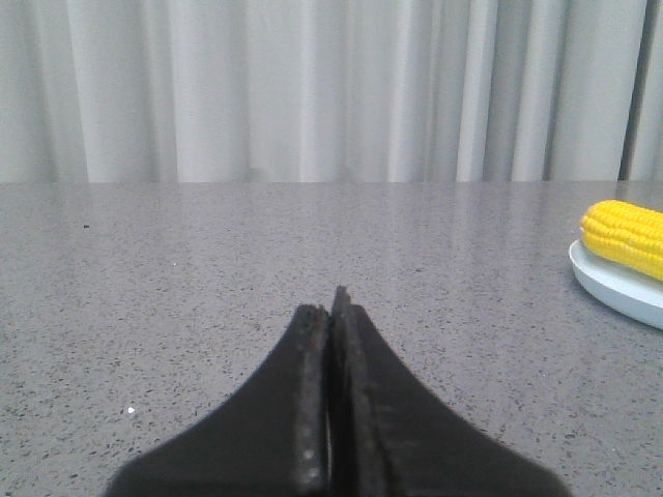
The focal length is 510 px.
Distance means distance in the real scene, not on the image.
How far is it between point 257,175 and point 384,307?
449 mm

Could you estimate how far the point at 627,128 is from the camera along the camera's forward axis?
0.760m

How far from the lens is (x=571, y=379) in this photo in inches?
11.23

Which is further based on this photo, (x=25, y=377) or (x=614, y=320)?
(x=614, y=320)

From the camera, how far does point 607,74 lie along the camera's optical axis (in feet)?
2.397

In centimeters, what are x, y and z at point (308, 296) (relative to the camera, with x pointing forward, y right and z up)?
(38.3, -1.8, -5.4)

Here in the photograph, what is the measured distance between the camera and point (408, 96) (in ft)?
2.361

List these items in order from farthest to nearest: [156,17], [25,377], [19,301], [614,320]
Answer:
[156,17] > [19,301] > [614,320] > [25,377]

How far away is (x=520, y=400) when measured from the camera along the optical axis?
0.877 feet

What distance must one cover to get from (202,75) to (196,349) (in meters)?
0.488

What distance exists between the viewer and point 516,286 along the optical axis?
0.401 metres

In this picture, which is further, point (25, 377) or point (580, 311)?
point (580, 311)

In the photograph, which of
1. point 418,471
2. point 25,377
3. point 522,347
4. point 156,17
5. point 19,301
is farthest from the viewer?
point 156,17

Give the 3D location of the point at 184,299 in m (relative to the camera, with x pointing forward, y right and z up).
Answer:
(0.378, -0.110, -0.055)

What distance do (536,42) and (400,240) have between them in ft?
1.325

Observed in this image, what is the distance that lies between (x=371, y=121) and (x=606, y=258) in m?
0.408

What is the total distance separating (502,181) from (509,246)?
0.303m

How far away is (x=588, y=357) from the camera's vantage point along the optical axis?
30.6 cm

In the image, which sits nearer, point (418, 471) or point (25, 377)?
point (418, 471)

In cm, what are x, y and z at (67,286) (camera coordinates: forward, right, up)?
(40.0, -20.7, -4.7)

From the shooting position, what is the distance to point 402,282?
16.05 inches

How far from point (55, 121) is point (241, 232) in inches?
15.69

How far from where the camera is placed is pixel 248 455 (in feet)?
0.199
